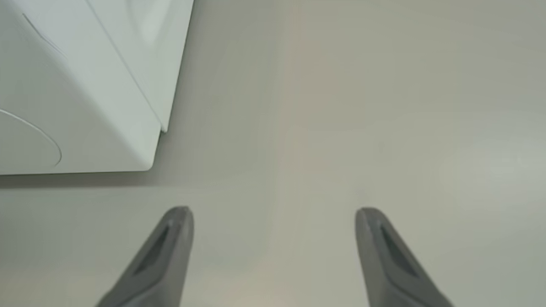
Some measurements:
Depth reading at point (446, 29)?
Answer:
46.4 cm.
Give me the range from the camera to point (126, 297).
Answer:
7.6 cm.
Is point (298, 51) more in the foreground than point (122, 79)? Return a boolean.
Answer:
False
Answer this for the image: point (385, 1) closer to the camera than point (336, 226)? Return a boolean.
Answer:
False
